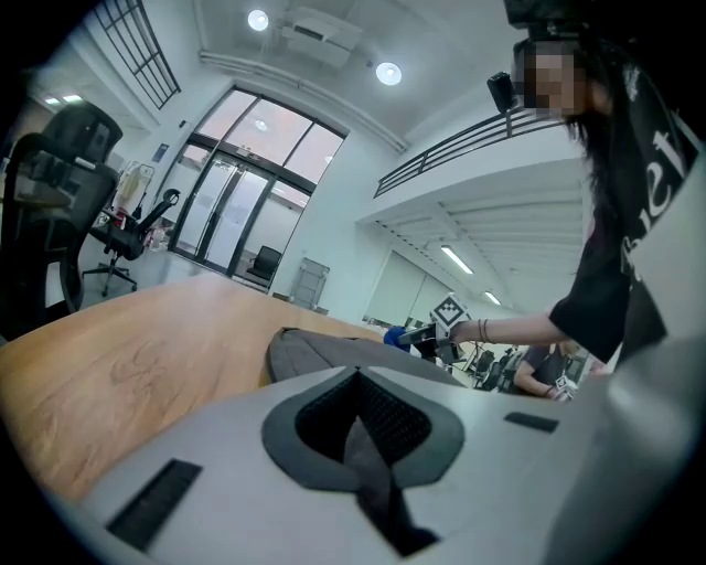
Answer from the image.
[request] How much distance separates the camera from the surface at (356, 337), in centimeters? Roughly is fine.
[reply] about 76 cm
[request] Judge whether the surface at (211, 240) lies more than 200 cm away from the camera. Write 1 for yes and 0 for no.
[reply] 1
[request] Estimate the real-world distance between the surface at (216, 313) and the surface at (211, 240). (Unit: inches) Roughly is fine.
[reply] about 157 in
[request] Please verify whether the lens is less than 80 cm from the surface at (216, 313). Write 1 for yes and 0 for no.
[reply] 1
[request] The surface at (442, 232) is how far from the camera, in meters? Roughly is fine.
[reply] about 3.02 m
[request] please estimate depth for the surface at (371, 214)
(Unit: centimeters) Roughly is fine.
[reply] about 329 cm
